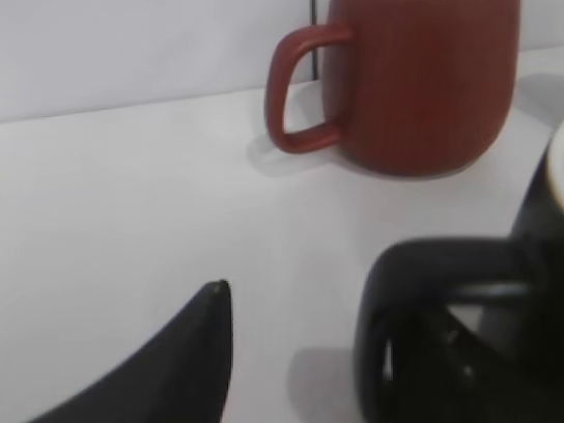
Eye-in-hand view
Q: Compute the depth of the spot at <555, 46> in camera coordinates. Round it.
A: 34 cm.
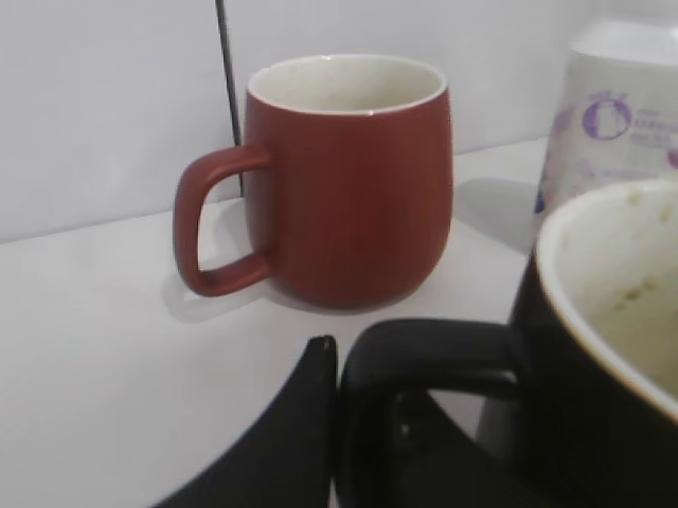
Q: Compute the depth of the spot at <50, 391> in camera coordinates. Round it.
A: 18 cm.
